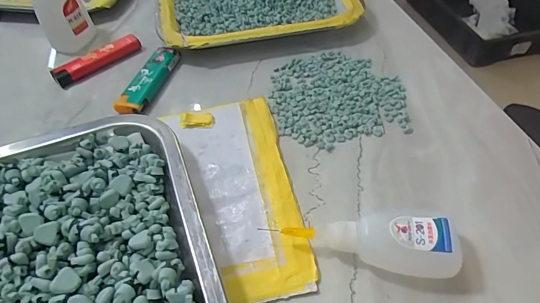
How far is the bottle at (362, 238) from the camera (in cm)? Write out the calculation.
Endpoints: (258, 228), (461, 255)
Physical size: about 11.2 cm
Apparent size = sqrt((461 - 258)^2 + (255 - 228)^2) = 205 px
Focal length: about 380 px
Distance = focal length * physical size / apparent size = 380 * 11.2 / 205 = 20.8 cm
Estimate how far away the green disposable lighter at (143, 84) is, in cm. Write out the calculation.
Endpoints: (174, 48), (123, 113)
Physical size: about 6.9 cm
Apparent size = sqrt((174 - 123)^2 + (113 - 48)^2) = 83 px
Distance = focal length * physical size / apparent size = 380 * 6.9 / 83 = 31.6 cm
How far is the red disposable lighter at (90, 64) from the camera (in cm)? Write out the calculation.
Endpoints: (54, 80), (138, 39)
Physical size: about 8.3 cm
Apparent size = sqrt((138 - 54)^2 + (80 - 39)^2) = 93 px
Distance = focal length * physical size / apparent size = 380 * 8.3 / 93 = 33.9 cm
